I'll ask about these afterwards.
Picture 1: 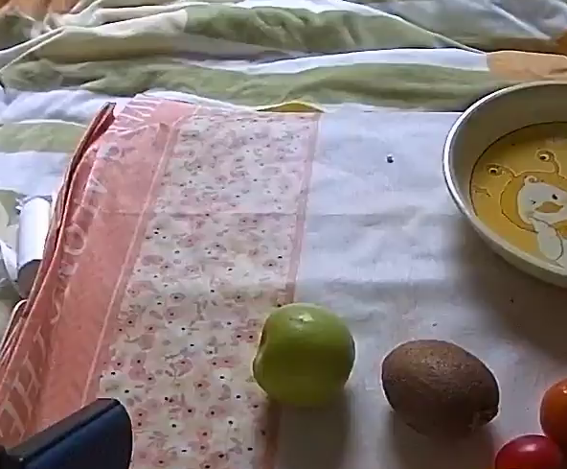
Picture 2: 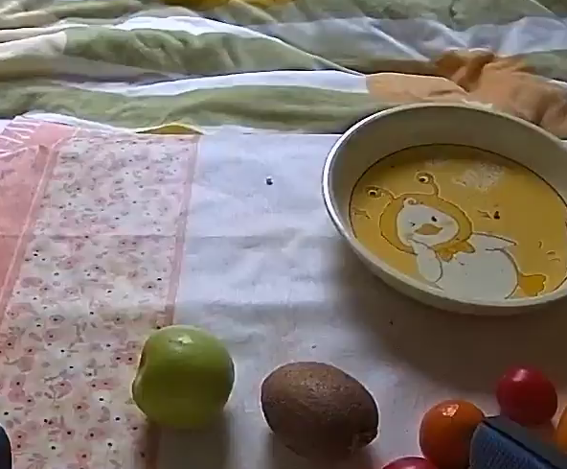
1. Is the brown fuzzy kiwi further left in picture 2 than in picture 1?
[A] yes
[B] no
A
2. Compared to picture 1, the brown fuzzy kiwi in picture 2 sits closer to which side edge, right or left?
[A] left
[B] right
A
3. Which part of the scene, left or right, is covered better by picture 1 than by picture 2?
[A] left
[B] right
A
